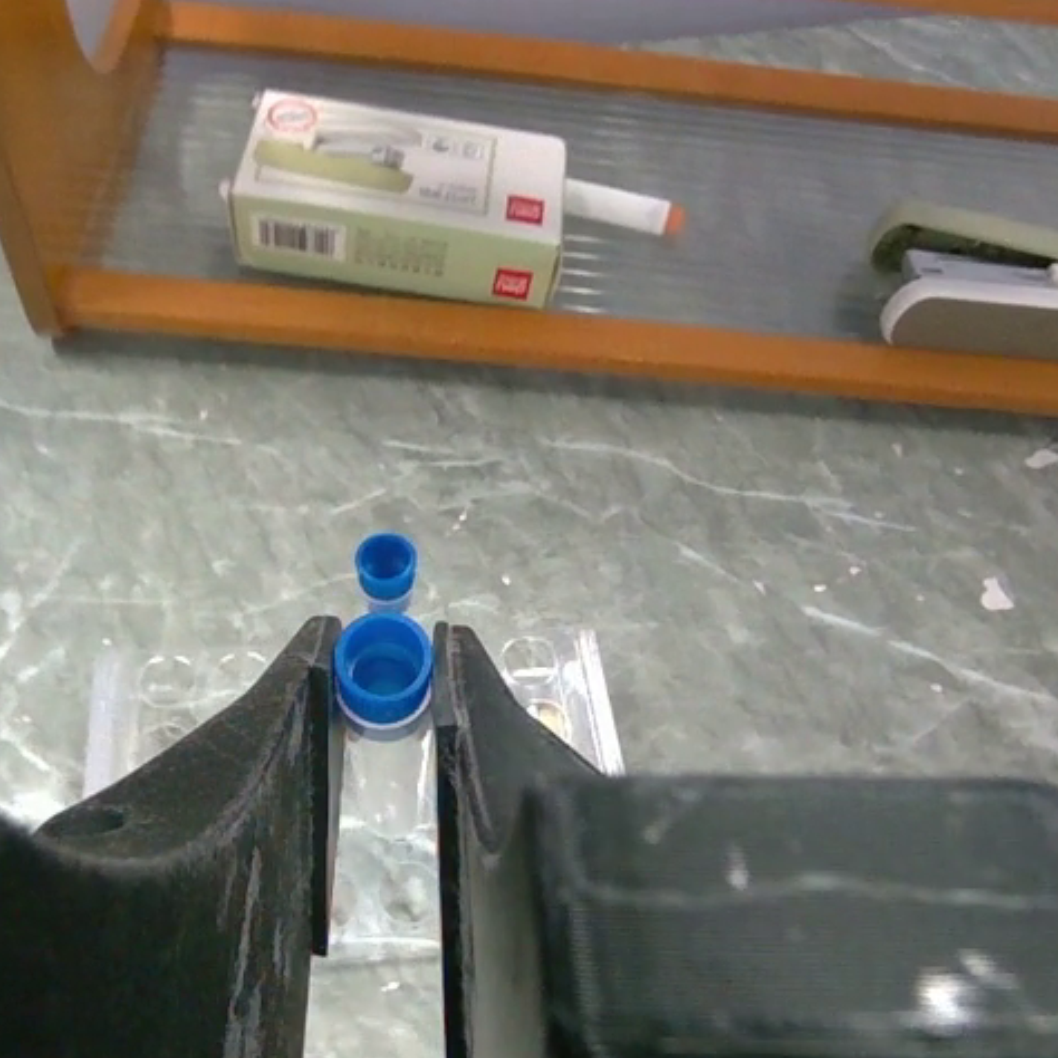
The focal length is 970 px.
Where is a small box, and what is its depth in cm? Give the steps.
Position in the image: (382, 199)
Edges: (235, 174), (561, 228)
Apparent size = √((561 - 235)² + (228 - 174)²) = 330 px
Physical size ≈ 11.0 cm
Distance from the camera = focal length × physical size / apparent size = 970 × 11.0 / 330 = 32.3 cm
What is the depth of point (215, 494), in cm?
31.7
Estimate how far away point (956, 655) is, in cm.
31.1
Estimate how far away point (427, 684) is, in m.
0.12
